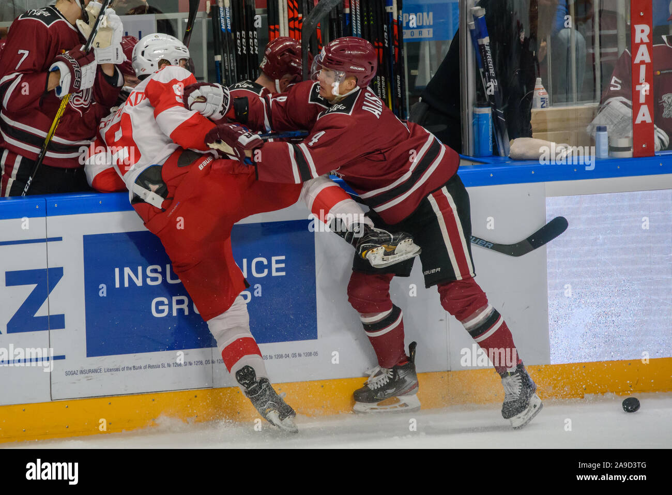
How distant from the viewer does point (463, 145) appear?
6809mm

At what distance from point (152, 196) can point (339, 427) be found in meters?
1.15

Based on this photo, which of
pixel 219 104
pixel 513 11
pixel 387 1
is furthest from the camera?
pixel 387 1

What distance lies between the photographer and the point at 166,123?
4820 millimetres

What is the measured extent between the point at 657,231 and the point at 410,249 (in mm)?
1325

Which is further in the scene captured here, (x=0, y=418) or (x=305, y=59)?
(x=305, y=59)

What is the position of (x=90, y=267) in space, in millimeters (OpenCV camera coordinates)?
(-891, 73, 5238)

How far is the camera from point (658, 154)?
5871mm

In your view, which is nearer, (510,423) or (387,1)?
(510,423)

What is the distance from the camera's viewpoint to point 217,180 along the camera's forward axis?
16.1 feet

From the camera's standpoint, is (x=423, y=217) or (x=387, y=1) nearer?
(x=423, y=217)

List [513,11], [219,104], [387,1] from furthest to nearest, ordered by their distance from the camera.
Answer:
[387,1]
[513,11]
[219,104]

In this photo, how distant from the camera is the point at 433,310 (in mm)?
5656

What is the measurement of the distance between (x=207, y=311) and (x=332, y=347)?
0.67m

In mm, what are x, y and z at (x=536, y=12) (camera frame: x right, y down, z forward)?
(860, -1005, 6187)

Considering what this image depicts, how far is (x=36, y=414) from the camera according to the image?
5.22m

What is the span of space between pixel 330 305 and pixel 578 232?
3.35ft

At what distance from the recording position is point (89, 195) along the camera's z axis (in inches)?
205

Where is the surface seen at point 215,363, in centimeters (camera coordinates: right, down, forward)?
(-45, 44, 545)

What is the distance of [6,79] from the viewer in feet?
17.4

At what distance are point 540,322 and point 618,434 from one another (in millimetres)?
723

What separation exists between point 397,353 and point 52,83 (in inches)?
63.8

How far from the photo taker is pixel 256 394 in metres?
5.03
